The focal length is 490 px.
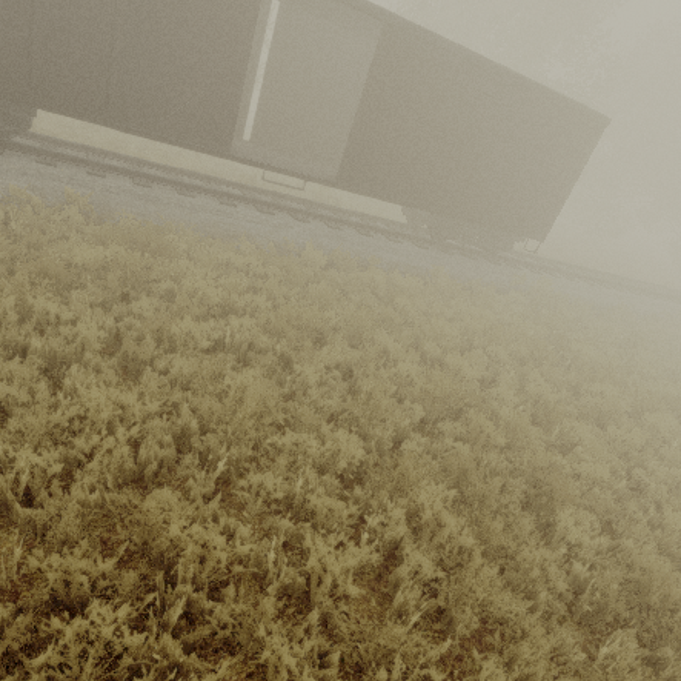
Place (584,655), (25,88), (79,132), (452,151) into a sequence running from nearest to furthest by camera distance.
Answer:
1. (584,655)
2. (25,88)
3. (452,151)
4. (79,132)

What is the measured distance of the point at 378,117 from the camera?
12544mm

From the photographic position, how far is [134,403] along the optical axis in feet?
15.1

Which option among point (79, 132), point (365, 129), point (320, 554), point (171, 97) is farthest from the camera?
point (79, 132)

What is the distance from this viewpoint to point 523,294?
1490 centimetres

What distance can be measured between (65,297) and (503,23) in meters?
31.5

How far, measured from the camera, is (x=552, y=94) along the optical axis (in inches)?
563

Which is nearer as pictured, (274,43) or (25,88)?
(25,88)

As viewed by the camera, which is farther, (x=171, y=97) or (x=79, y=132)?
(x=79, y=132)

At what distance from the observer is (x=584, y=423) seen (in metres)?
8.88

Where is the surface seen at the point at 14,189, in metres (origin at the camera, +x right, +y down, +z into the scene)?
(-6.09, -2.76, 9.05)

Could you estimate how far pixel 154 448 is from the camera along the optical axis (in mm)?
4542

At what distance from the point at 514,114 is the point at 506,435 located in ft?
33.4

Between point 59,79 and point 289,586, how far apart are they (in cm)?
1019

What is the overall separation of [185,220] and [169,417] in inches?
259

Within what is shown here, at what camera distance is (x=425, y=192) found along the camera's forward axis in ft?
46.4

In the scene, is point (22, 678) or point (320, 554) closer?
point (22, 678)

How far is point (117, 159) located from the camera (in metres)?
12.8

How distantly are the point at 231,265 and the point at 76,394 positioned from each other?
529cm

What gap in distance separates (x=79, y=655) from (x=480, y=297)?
11928 mm

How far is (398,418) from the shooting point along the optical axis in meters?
6.08

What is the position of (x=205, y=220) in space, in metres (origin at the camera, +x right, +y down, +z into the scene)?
(-3.13, -2.66, 11.34)
